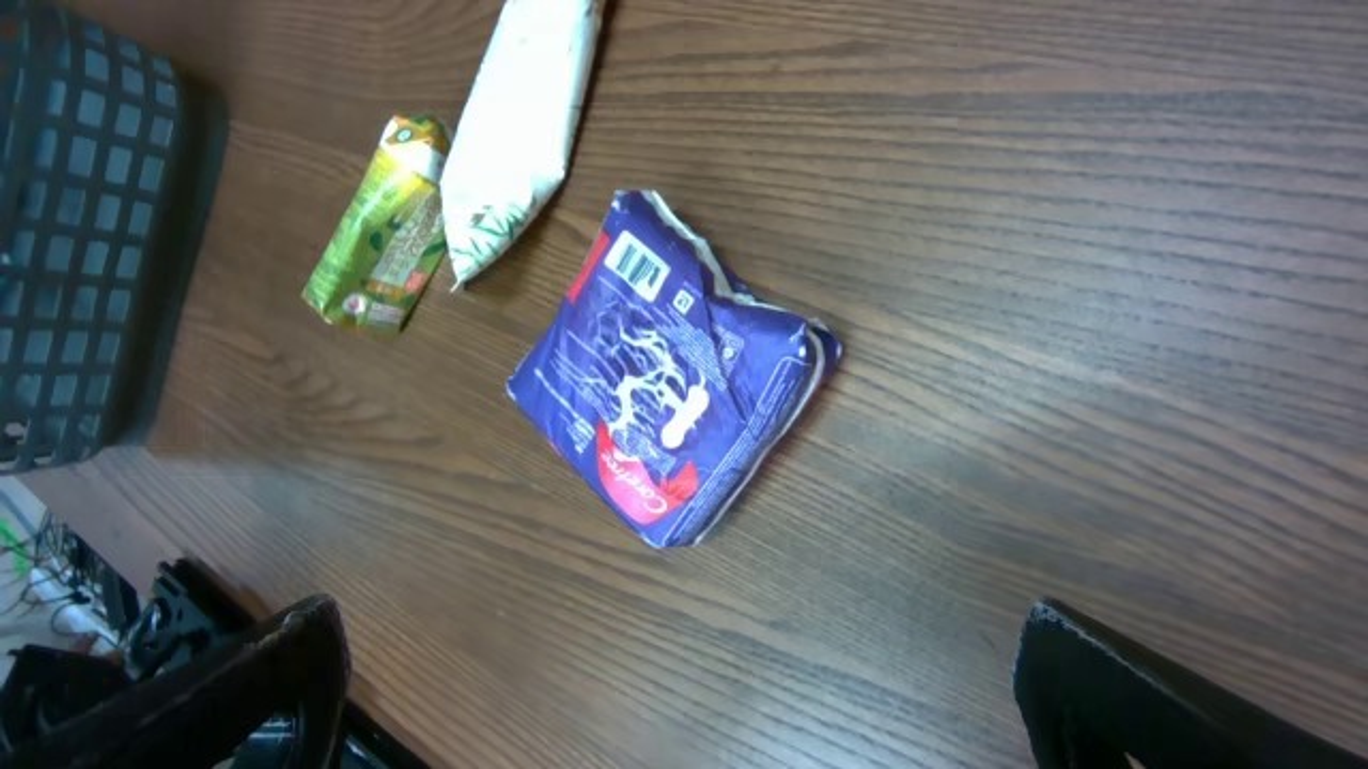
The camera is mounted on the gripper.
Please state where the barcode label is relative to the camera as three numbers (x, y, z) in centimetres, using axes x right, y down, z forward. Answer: (-2.2, -5.6, 32.2)
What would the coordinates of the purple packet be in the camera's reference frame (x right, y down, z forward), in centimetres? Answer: (-0.2, -0.3, 31.1)
